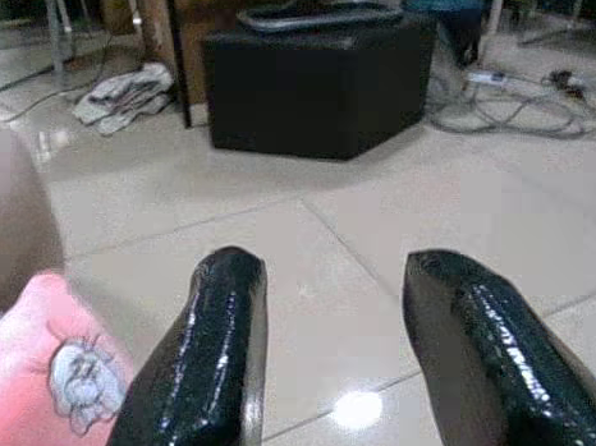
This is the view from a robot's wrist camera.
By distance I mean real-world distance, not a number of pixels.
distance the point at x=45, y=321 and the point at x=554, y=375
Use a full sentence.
The point at x=45, y=321 and the point at x=554, y=375 are 430 millimeters apart.
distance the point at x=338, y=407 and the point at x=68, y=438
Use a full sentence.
The point at x=338, y=407 and the point at x=68, y=438 are 426 millimeters apart.
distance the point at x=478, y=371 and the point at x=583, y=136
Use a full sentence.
The point at x=478, y=371 and the point at x=583, y=136 are 1517 millimeters apart.
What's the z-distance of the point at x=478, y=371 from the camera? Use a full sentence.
The point at x=478, y=371 appears at a camera distance of 67 millimeters.
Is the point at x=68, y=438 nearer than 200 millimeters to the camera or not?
No
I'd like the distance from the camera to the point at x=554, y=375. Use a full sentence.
Judging by eye, the point at x=554, y=375 is 60 millimeters from the camera.
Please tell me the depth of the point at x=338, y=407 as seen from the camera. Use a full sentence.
In camera coordinates, the point at x=338, y=407 has a depth of 728 millimeters.
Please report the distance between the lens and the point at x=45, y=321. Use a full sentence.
The distance between the lens and the point at x=45, y=321 is 416 millimeters.
